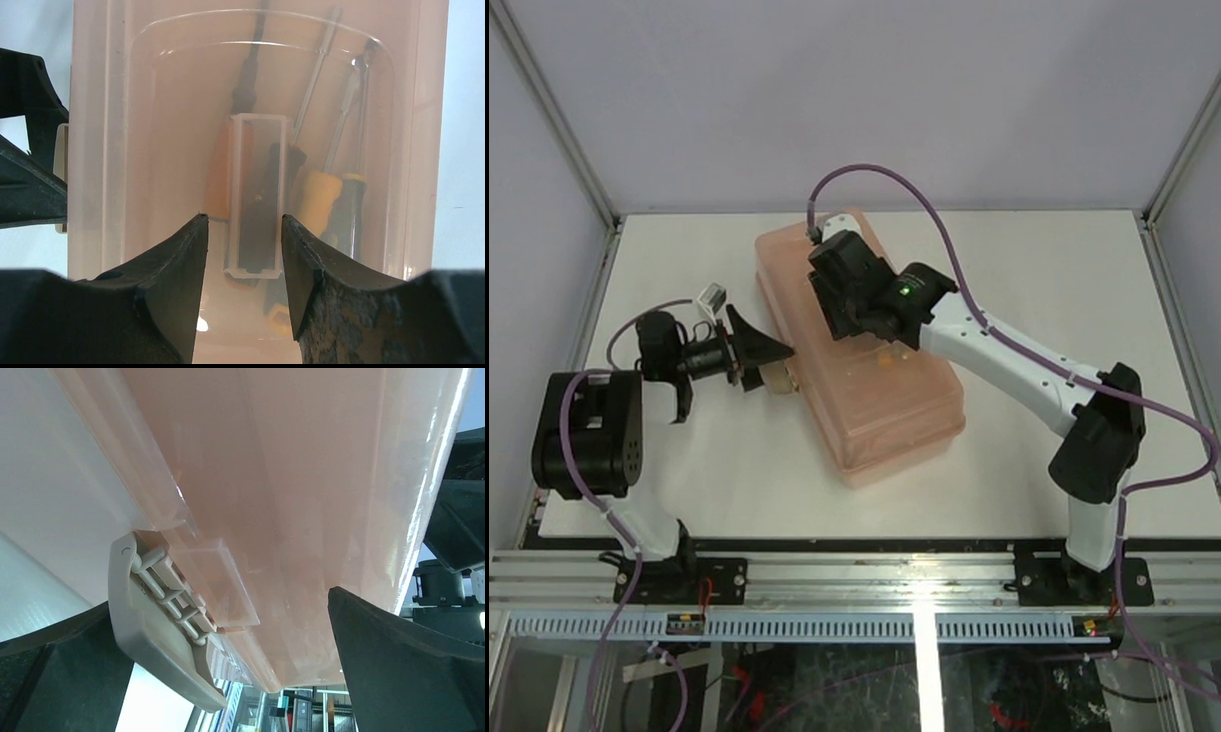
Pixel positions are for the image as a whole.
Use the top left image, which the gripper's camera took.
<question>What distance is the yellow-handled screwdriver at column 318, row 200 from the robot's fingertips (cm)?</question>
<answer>6.5</answer>
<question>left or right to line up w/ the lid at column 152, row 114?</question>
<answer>left</answer>
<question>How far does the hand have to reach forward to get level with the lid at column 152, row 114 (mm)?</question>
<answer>69</answer>
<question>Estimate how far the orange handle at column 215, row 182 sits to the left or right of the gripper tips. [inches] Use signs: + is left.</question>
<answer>0.7</answer>
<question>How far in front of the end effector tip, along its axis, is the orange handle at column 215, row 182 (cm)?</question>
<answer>3.7</answer>
